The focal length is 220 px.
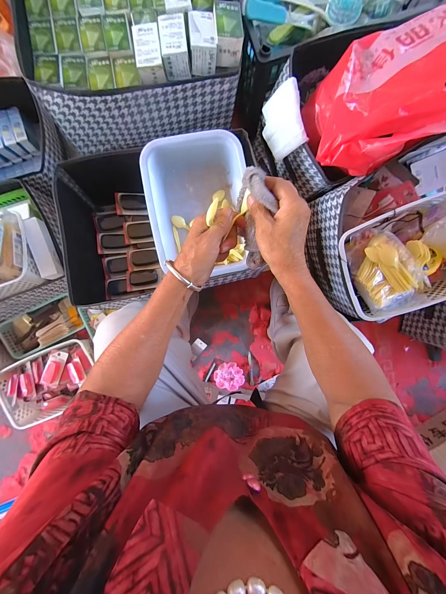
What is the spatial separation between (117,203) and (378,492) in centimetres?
66.8

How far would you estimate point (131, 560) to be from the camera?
13.4 cm

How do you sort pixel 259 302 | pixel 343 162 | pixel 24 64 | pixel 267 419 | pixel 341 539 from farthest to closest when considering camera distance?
pixel 259 302, pixel 24 64, pixel 343 162, pixel 267 419, pixel 341 539

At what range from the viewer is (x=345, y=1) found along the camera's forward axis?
1.833 ft

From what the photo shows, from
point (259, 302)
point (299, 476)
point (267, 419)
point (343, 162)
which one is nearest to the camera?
point (299, 476)

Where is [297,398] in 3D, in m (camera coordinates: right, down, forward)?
(0.122, 0.166, 0.365)

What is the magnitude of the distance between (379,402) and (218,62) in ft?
2.173

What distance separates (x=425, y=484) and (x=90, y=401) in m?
0.332

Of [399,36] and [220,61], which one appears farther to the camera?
[220,61]

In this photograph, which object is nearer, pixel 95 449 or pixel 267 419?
pixel 95 449

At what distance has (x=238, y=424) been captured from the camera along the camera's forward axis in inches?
11.37

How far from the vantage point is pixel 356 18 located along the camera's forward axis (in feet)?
1.903

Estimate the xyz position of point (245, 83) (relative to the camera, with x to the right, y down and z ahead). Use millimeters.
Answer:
(66, -633, 664)

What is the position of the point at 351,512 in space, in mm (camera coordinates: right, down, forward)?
(98, 166, 172)

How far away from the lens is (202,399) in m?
0.425

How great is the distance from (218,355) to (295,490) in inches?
23.53

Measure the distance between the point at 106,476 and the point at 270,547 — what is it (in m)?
0.133

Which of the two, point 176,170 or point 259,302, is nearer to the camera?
point 176,170

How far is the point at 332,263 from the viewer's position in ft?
1.606

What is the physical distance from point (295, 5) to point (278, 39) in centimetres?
7.9

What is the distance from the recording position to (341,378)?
0.279m

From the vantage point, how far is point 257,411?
32.4 cm

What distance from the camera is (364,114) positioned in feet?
1.161
